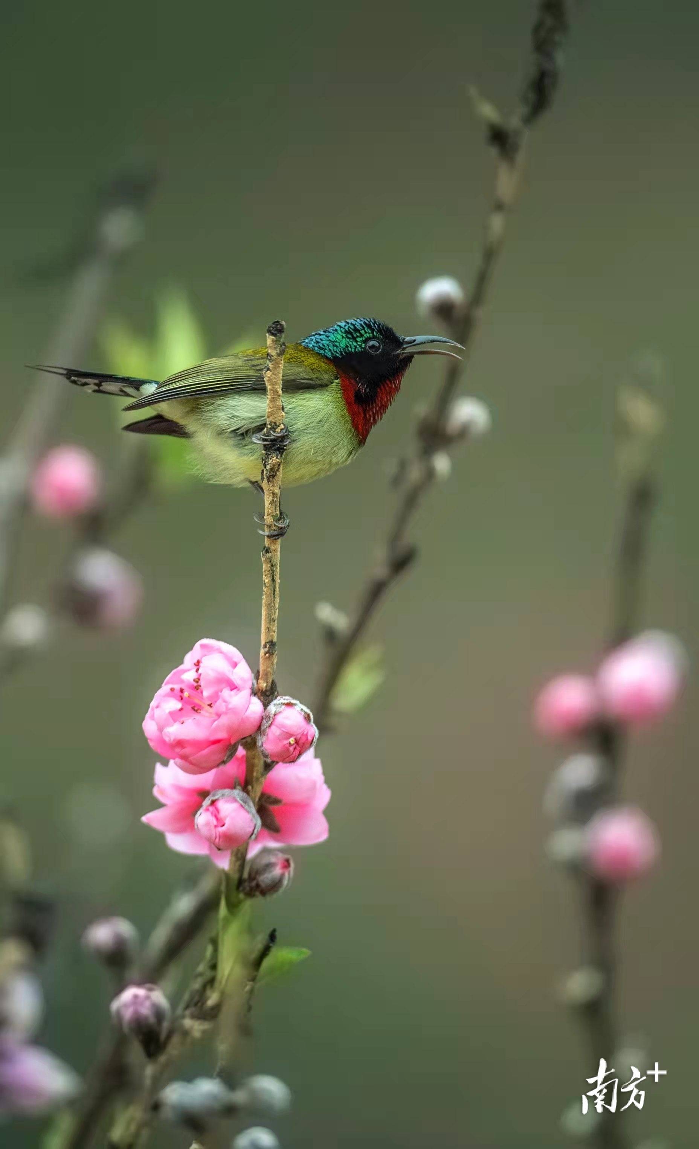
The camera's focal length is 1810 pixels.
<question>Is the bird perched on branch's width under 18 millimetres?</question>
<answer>no</answer>
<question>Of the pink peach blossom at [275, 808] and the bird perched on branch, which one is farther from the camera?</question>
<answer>the bird perched on branch</answer>
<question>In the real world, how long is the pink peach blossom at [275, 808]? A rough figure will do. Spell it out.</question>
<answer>forty millimetres</answer>
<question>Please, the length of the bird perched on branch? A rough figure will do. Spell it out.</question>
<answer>one hundred five millimetres</answer>
